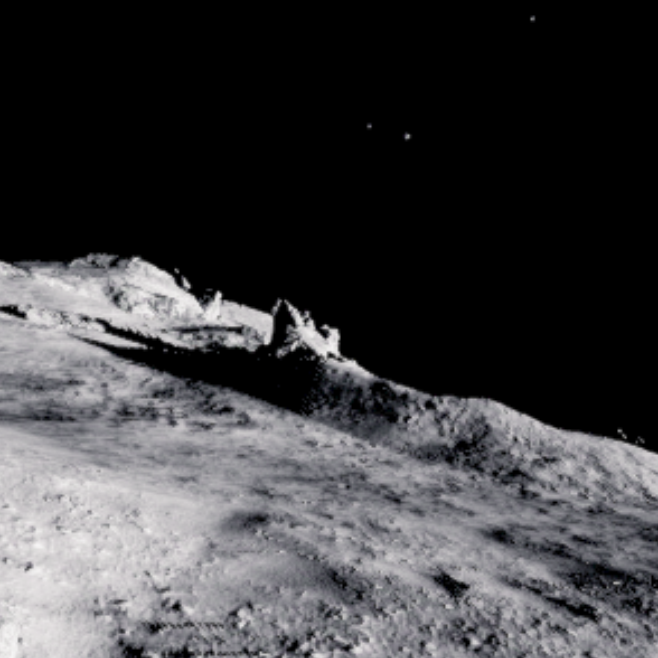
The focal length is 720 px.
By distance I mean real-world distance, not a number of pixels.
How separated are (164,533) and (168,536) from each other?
4 cm

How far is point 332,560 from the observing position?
19.2ft

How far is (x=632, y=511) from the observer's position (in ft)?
58.6

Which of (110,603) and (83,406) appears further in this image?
(83,406)

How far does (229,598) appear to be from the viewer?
4.53 meters

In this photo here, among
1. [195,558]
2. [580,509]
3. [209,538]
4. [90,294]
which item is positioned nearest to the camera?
[195,558]

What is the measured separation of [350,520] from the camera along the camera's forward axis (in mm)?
8074

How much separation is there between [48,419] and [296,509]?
363 inches

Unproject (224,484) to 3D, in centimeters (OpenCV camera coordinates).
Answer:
(-141, 213, 928)

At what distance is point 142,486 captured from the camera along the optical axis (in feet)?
22.4

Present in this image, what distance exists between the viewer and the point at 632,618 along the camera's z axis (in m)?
6.27

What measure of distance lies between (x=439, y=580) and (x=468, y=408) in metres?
25.3

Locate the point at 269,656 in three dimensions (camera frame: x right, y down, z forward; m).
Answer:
(-0.33, 1.82, 3.76)

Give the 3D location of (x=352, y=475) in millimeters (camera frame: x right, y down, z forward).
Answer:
(426, 3198, 15114)

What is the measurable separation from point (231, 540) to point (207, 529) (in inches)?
10.6

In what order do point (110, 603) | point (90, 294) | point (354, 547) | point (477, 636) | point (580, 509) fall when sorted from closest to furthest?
point (110, 603) < point (477, 636) < point (354, 547) < point (580, 509) < point (90, 294)

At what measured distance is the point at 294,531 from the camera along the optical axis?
6.65 meters

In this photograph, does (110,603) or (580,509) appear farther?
(580,509)

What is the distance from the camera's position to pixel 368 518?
28.2ft

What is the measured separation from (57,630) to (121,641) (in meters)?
0.36

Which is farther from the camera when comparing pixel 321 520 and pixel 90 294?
pixel 90 294

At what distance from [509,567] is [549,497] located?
1150cm

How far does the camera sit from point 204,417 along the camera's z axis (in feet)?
78.6
